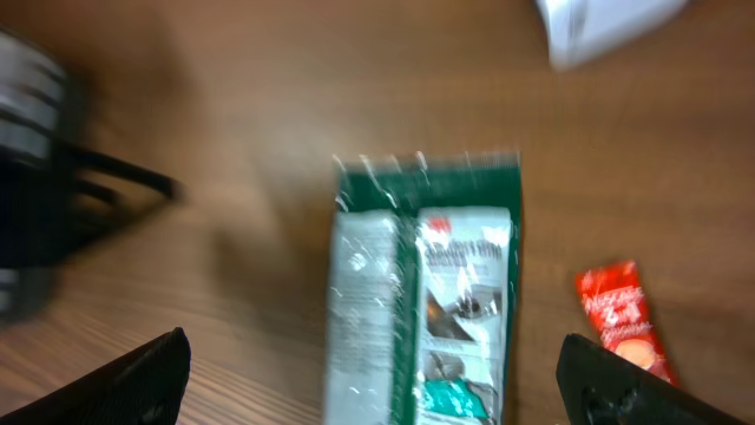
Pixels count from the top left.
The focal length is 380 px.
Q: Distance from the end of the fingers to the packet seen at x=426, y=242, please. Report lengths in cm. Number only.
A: 18.0
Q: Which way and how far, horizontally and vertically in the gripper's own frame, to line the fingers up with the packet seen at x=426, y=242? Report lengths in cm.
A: right: 3.6 and down: 6.1
